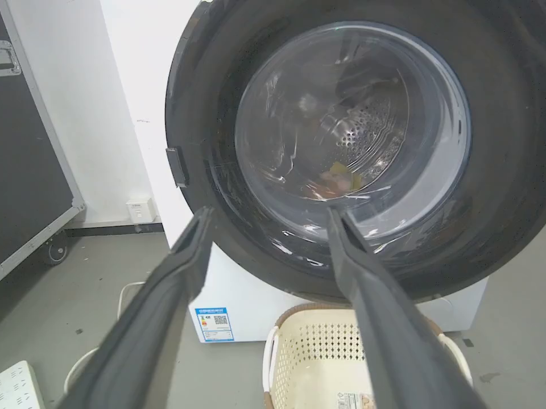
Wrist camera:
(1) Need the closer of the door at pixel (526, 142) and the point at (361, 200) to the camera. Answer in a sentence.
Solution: Out of the door at pixel (526, 142) and the point at (361, 200), closest to the camera is the door at pixel (526, 142).
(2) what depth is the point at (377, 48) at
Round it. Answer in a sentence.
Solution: Relative to the camera, the point at (377, 48) sits at a depth of 37 cm.
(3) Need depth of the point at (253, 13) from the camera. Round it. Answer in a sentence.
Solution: The camera sees the point at (253, 13) at a depth of 32 cm.
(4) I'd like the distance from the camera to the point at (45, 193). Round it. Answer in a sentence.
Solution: The point at (45, 193) lies at roughly 96 cm from the camera.
